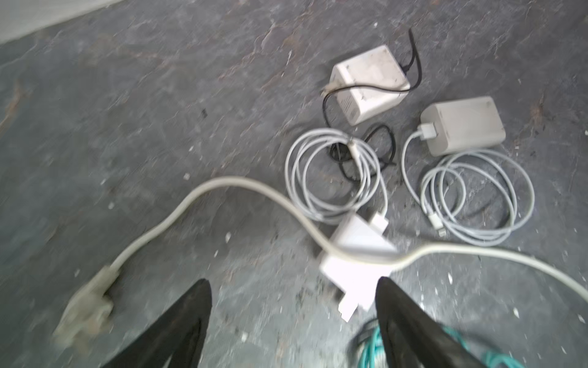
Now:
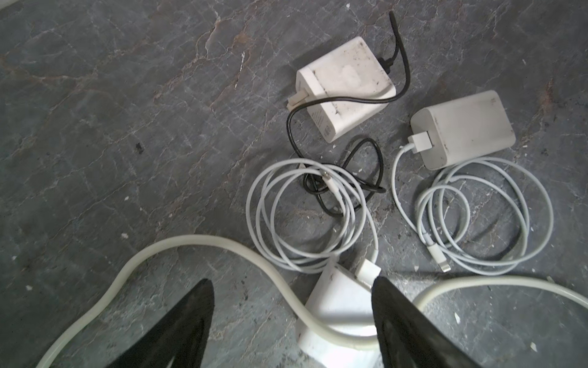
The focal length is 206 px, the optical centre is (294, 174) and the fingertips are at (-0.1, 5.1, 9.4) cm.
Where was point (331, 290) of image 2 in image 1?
[349, 230]
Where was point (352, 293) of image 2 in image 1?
[366, 235]
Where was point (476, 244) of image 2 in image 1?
[470, 221]
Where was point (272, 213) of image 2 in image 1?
[305, 171]
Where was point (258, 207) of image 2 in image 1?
[293, 165]
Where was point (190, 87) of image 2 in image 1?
[246, 73]
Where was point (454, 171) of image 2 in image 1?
[454, 158]
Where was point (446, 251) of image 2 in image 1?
[443, 221]
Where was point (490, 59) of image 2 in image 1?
[490, 76]
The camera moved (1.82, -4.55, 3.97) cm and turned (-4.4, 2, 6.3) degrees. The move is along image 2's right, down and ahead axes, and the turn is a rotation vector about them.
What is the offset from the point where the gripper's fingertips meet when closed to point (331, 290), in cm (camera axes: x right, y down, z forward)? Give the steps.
Match in image 1: (349, 230)
Lens distortion: small
With the camera's turn undone = (349, 230) rotated by (4.4, -2, -6.3) degrees = (345, 207)
Parallax in y = 207 - 290 = -83 px
Pixels from centre = 207 - 174 = 33 px
Depth = (focal length * move down - pixels from centre * move ahead) / parallax = (206 * (-4.55) - 33 * 3.97) / (-83) = (-937.3 - 131.01) / (-83) = -1068.31 / (-83) = 12.9 cm
Right of the camera ≈ 2.4 cm
Down from the camera ≈ 6.8 cm
Offset = (right, down, depth) - fingertips = (2.4, 6.8, 12.9) - (-0.1, 5.1, 9.4) = (2.5, 1.7, 3.5) cm
If I closed now, would that point be between the fingertips? no
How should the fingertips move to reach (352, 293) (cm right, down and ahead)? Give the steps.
Match in image 1: (366, 235)
Lens distortion: small
With the camera's turn undone = (366, 235) rotated by (4.4, -2, -6.3) degrees = (362, 210)
Parallax in y = 210 - 293 = -83 px
Pixels from centre = 210 - 174 = 36 px
Depth = (focal length * move down - pixels from centre * move ahead) / parallax = (206 * (-4.55) - 36 * 3.97) / (-83) = (-937.3 - 142.92) / (-83) = -1080.22 / (-83) = 13.0 cm
Right of the camera ≈ 3.7 cm
Down from the camera ≈ 7.0 cm
Offset = (right, down, depth) - fingertips = (3.7, 7.0, 13.0) - (-0.1, 5.1, 9.4) = (3.8, 1.9, 3.6) cm
If I closed now, would that point be between the fingertips? no
